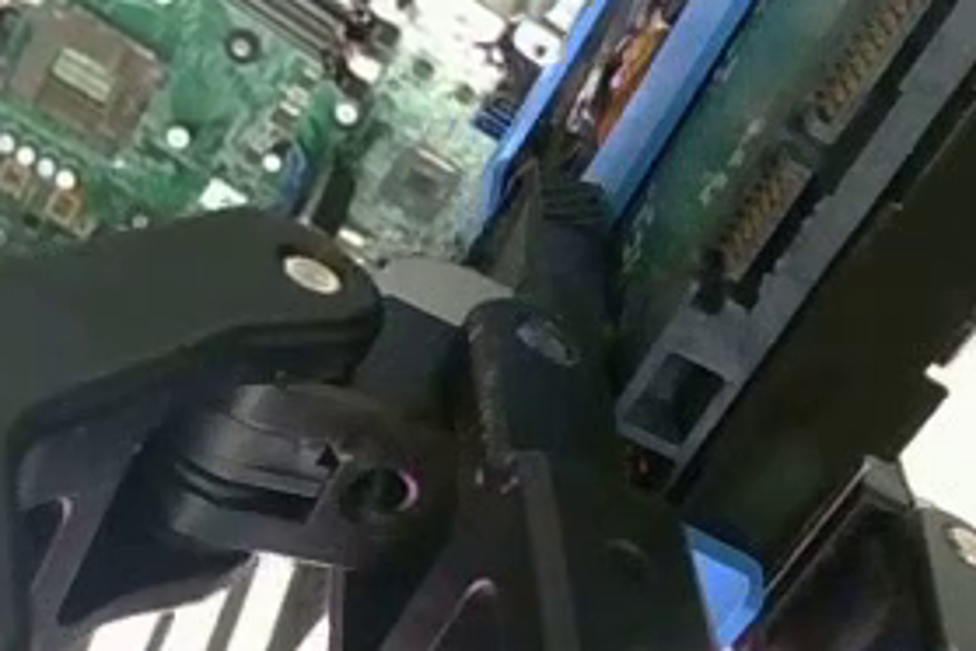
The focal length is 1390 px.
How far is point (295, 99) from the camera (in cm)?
45.1
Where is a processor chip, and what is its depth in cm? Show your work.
Position in the image: (85, 75)
Edge pixels: (27, 44), (146, 109)
Span in pixels = √((146 - 27)² + (109 - 44)²) = 136 px
True span ≈ 4.2 cm
Distance = focal length · true span / span in pixels = 1390 · 4.2 / 136 = 42.9 cm
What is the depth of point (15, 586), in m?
0.071
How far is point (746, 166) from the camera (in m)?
0.122
